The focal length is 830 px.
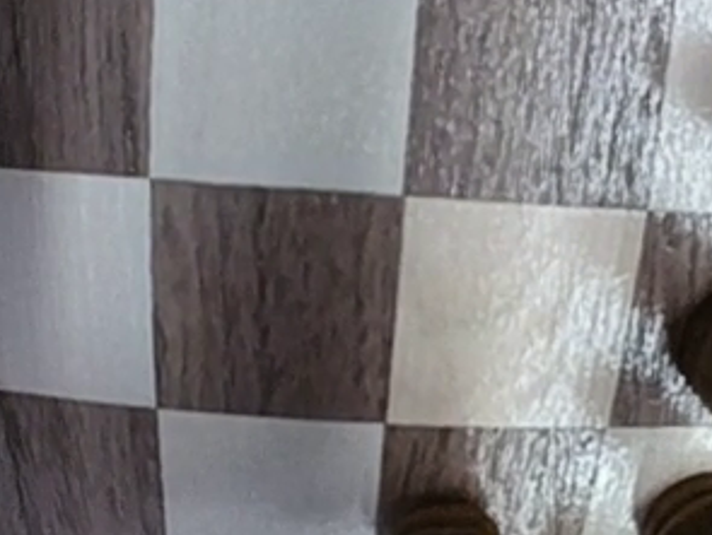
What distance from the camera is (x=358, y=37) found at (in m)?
0.09

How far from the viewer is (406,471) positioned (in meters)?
0.11

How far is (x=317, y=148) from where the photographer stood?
0.308ft

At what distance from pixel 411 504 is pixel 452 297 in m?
0.03

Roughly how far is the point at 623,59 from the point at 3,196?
76 millimetres

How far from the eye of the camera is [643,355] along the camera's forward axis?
4.06 inches

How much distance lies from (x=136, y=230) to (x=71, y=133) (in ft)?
0.04

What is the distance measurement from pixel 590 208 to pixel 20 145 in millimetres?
69

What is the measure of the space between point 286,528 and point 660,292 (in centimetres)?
6.0

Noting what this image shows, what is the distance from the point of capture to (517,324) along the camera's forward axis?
0.333ft

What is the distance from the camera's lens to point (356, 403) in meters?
0.10

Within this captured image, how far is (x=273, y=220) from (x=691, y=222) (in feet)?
0.17

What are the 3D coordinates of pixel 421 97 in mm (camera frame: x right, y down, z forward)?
(7, -19, 92)

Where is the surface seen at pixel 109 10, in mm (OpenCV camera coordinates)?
(-28, -28, 88)

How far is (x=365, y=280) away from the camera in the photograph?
9.9cm

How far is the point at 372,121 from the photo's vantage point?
0.304 ft

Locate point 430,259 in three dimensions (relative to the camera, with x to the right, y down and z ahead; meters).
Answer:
(0.009, -0.001, 0.098)

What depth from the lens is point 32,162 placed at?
0.09 m
